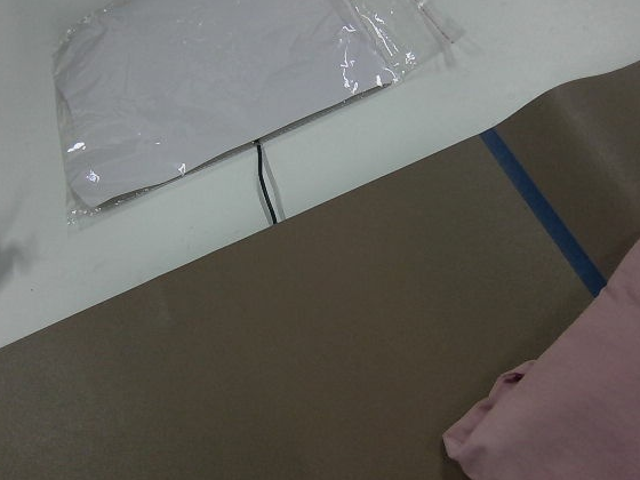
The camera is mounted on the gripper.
Query: Is point (294, 289) farther from the camera than point (407, 9), or is it the other way around? Format: JSON
Result: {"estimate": "point (407, 9)"}
Query: Give me the range from the camera to point (200, 325). Measure in cm. Format: JSON
Result: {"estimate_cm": 32.7}
Query: what depth is point (404, 326) at
Measure in cm. Format: JSON
Result: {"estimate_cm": 29.5}
Query: does point (212, 471) sit closer to the lens than point (456, 185) does
Format: JSON
Result: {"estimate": true}
Query: In this picture, how far from the camera is point (625, 201)? Measure in cm. Format: JSON
Result: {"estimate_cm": 29.7}
